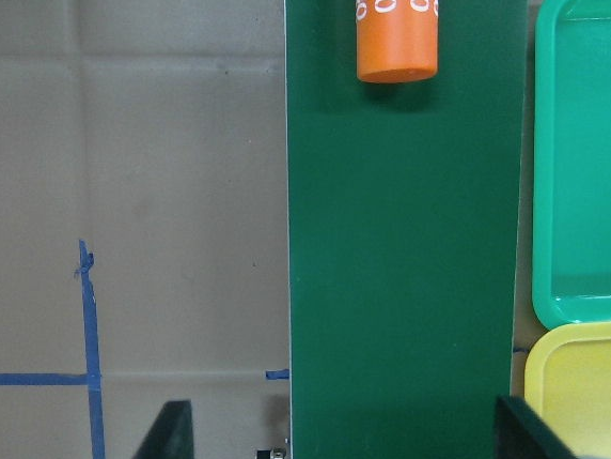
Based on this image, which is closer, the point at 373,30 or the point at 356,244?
the point at 373,30

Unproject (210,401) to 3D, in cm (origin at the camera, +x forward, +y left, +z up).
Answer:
(40.0, 7.6, -13.9)

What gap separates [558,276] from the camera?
1.285ft

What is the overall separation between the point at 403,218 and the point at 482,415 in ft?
0.477

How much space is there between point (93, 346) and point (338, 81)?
0.277m

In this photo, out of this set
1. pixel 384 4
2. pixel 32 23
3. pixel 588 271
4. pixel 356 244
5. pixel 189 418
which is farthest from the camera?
pixel 588 271

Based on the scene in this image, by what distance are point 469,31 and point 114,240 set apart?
0.290 m

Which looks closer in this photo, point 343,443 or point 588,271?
point 343,443

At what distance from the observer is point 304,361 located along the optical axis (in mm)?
323

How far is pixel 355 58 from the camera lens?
0.977ft

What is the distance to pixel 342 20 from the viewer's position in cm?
29.4

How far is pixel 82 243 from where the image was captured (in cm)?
38.1

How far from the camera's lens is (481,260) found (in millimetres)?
318

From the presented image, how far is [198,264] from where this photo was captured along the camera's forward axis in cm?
38.5

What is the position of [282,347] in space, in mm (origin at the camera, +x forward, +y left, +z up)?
(395, 18, -94)

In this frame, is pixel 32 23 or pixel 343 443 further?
pixel 32 23

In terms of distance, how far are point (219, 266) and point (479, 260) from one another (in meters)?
0.191

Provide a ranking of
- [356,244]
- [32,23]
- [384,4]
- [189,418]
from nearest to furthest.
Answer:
[189,418], [384,4], [356,244], [32,23]

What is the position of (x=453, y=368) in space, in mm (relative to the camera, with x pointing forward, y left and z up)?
(327, -98, -92)

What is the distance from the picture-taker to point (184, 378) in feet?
1.302

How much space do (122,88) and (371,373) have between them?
27.1cm

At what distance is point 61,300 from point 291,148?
226 millimetres

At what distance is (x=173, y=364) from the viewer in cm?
39.5
